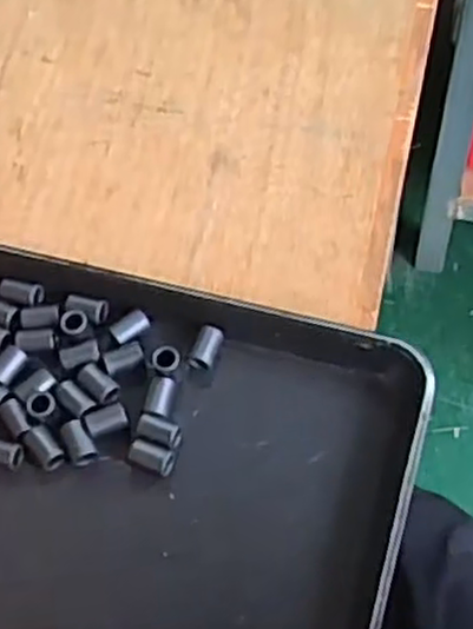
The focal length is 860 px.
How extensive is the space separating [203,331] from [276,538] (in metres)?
0.111

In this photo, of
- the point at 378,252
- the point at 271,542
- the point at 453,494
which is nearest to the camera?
the point at 271,542

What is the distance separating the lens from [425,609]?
1.398ft

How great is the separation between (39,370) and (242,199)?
0.151 meters

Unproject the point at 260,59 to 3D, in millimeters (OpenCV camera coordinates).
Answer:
(15, -158, 545)

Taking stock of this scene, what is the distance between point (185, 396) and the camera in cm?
44.4

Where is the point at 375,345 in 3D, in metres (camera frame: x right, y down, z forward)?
(0.069, 0.016, 0.426)

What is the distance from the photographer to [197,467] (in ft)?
1.419

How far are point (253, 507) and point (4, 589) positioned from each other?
0.126 meters

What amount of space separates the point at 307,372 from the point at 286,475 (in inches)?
2.12

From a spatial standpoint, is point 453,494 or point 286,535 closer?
point 286,535

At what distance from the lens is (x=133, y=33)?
1.860ft

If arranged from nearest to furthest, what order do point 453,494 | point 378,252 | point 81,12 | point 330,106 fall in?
1. point 378,252
2. point 330,106
3. point 81,12
4. point 453,494

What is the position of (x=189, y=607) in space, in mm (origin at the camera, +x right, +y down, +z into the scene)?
(-22, 136, 394)

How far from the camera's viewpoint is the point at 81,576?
406mm

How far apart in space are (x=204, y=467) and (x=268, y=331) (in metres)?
0.077

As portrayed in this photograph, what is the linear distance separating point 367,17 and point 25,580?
0.394 metres

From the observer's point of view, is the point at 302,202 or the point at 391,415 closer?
the point at 391,415

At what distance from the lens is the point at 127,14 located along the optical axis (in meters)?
0.573

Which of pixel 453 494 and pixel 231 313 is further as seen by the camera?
pixel 453 494

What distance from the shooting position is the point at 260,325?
1.478 ft

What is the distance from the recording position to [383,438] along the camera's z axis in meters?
0.423

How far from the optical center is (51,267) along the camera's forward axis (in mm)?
468
